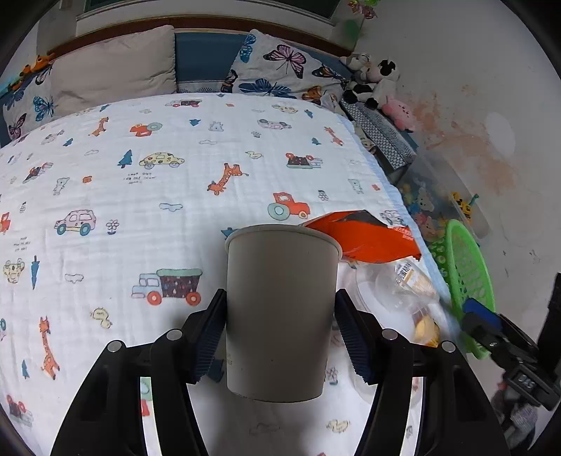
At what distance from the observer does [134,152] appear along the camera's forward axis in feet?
0.631

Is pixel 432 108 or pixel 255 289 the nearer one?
pixel 255 289

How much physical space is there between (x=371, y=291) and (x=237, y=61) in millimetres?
1039

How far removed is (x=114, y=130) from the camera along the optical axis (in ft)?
0.657

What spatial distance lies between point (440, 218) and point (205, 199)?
0.800 m

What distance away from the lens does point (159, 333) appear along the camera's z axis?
0.402 feet

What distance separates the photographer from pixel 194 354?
0.216 ft

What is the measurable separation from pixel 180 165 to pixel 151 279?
126 millimetres

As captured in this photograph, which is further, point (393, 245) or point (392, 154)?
point (392, 154)

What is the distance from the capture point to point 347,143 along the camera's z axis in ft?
1.097

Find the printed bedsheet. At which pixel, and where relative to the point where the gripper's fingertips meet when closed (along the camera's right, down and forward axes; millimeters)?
(140, 210), offset (-124, -59, 32)

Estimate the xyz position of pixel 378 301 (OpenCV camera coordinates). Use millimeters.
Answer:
(85, 54, 167)

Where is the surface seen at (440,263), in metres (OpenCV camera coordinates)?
(0.252, 0.039, 0.267)

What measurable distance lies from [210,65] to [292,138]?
85.1 centimetres

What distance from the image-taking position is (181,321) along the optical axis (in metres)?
0.133

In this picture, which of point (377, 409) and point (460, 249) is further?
point (460, 249)

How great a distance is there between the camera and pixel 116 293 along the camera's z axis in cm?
12.4

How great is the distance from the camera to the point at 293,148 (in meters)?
0.275

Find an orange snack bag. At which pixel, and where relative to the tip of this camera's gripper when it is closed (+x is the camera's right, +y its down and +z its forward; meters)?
(365, 239), offset (0.052, -0.034, -0.007)
